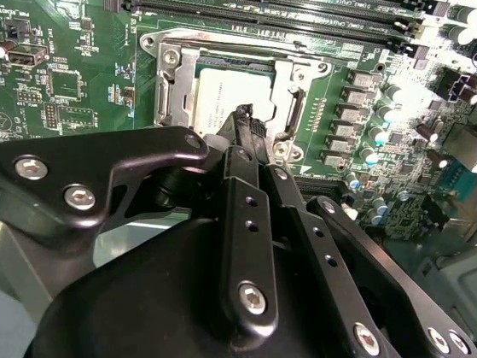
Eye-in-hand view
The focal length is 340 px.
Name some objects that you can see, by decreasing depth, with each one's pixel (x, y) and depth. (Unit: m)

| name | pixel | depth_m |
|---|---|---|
| cylindrical capacitor | [375, 219] | 0.230 |
| cylindrical capacitor | [379, 204] | 0.227 |
| cylindrical capacitor | [351, 179] | 0.216 |
| cylindrical capacitor | [438, 159] | 0.205 |
| cylindrical capacitor | [370, 157] | 0.205 |
| cylindrical capacitor | [426, 132] | 0.198 |
| cylindrical capacitor | [377, 134] | 0.197 |
| cylindrical capacitor | [388, 114] | 0.191 |
| cylindrical capacitor | [395, 93] | 0.186 |

